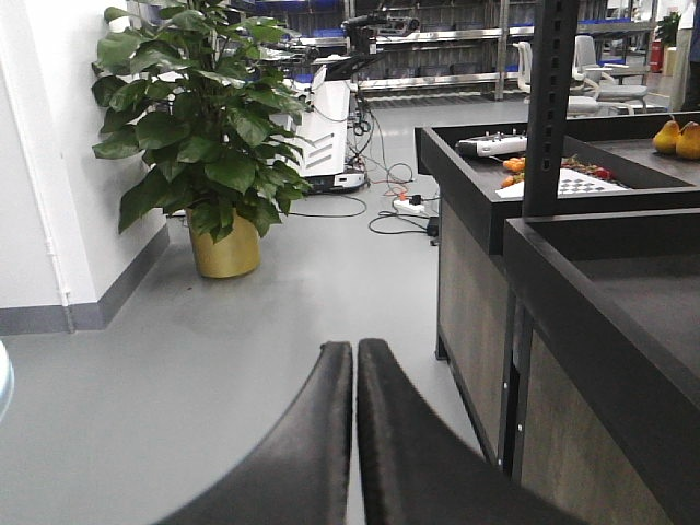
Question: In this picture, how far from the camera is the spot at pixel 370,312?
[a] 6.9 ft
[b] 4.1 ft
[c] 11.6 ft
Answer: [a]

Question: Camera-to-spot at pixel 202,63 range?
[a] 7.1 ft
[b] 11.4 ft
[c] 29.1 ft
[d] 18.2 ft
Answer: [a]

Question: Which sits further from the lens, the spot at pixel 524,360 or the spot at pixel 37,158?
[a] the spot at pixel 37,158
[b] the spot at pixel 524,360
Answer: [a]

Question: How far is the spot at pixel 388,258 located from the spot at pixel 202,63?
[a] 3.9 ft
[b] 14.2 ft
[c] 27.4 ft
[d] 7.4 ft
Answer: [a]

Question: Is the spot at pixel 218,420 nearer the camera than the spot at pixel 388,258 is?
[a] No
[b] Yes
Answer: [b]

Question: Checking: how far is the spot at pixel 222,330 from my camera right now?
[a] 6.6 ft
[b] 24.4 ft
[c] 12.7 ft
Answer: [a]

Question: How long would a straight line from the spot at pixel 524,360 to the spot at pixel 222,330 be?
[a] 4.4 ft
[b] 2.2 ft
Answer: [a]

